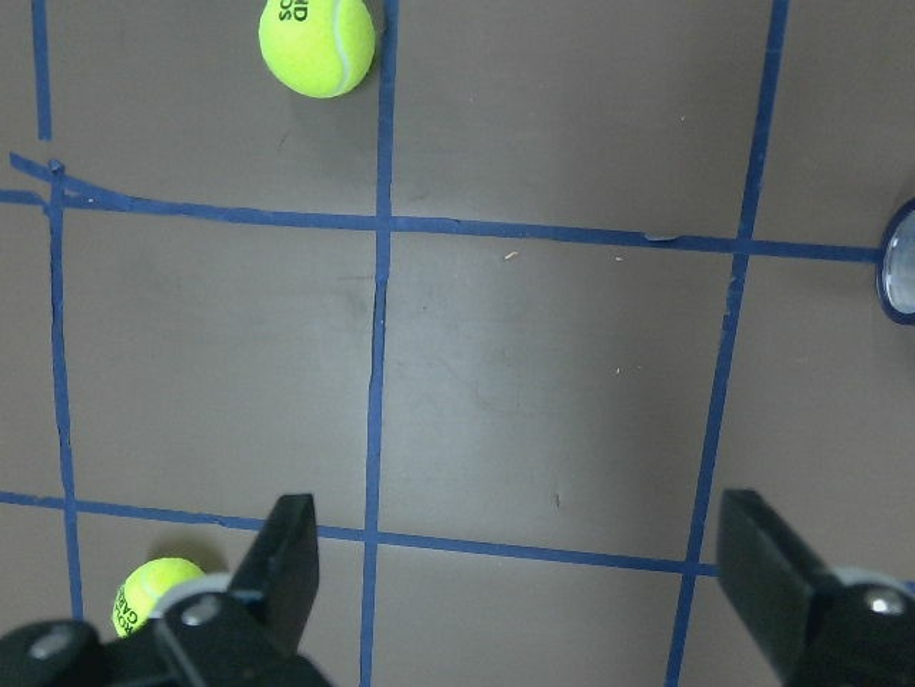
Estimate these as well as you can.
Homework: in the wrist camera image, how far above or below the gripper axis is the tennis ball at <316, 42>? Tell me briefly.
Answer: Around 15.6 centimetres up, I think.
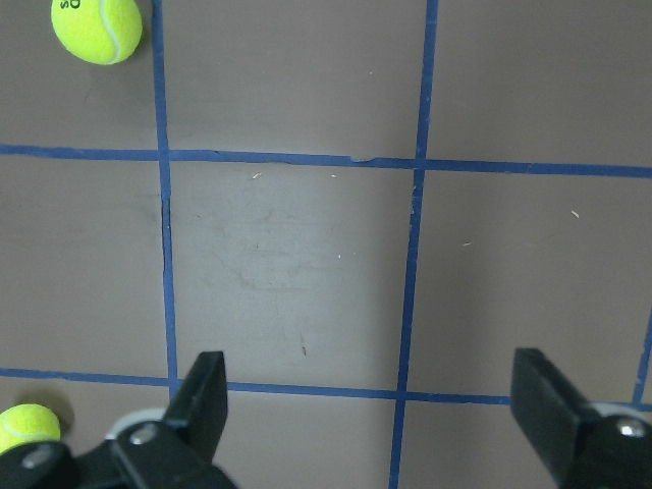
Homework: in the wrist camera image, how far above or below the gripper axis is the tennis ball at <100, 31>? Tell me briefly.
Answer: Around 15.5 centimetres up, I think.
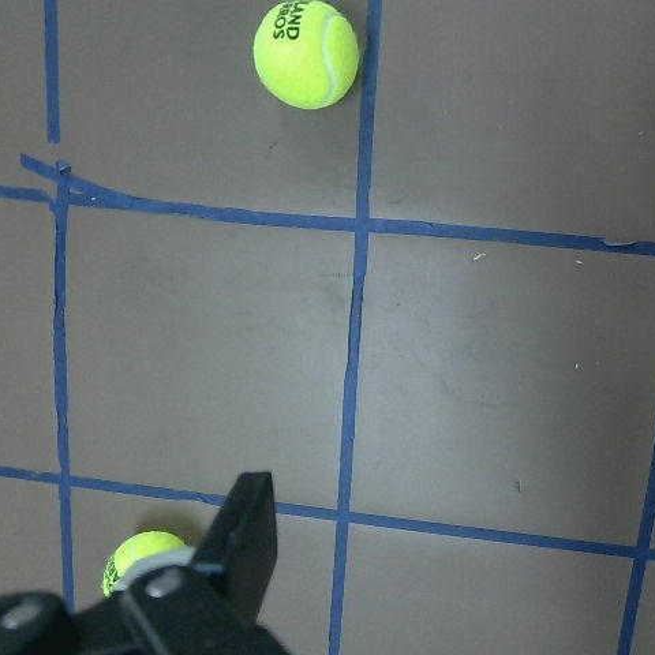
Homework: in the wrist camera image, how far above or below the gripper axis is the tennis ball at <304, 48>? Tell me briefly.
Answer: Around 15.5 centimetres up, I think.
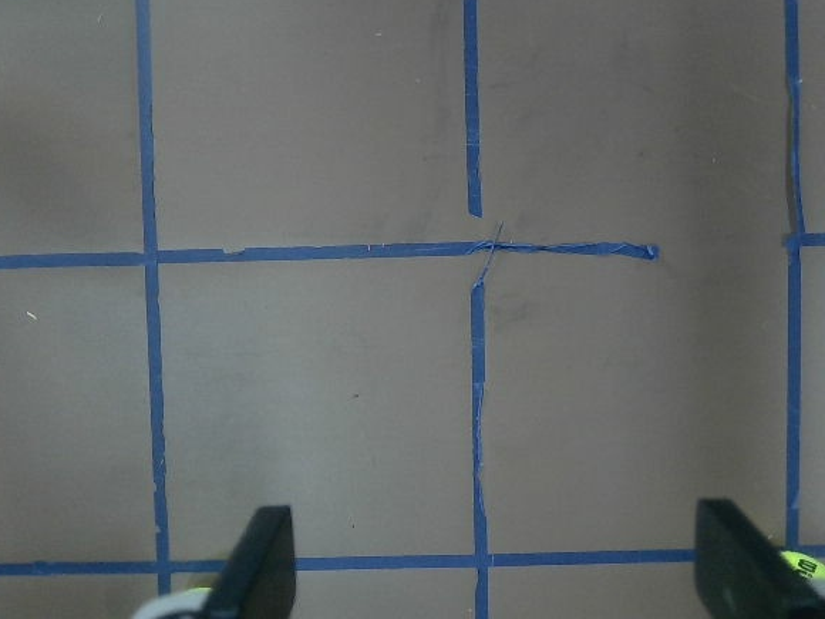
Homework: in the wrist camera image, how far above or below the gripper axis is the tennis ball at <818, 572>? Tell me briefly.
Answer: Around 18.9 centimetres down, I think.
